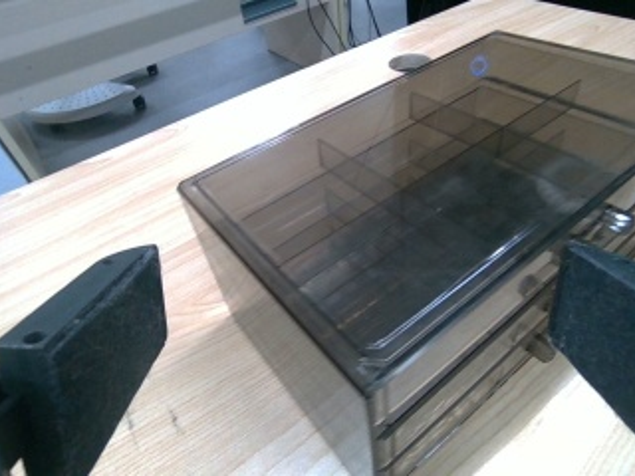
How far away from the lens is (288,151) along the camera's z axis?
0.686ft

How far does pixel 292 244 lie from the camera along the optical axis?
160mm

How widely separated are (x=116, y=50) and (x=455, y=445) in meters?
1.41

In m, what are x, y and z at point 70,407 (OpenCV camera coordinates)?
(-0.036, 0.025, 0.061)

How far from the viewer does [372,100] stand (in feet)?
0.79

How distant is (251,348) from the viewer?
0.25 meters

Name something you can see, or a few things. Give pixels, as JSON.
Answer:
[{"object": "box", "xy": [453, 217]}]

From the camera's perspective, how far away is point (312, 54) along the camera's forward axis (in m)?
1.76

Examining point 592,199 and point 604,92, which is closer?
point 592,199

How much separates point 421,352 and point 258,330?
0.304 ft

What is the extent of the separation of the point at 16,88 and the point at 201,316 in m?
1.24

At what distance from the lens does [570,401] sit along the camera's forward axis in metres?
0.21

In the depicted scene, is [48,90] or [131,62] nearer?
[48,90]

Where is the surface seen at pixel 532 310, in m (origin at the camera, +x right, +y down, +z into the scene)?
(0.088, 0.030, 0.177)

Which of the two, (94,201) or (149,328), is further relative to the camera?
(94,201)

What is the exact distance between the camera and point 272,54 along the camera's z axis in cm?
202.2

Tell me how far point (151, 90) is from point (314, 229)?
197.6 cm

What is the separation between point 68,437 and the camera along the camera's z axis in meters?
0.06
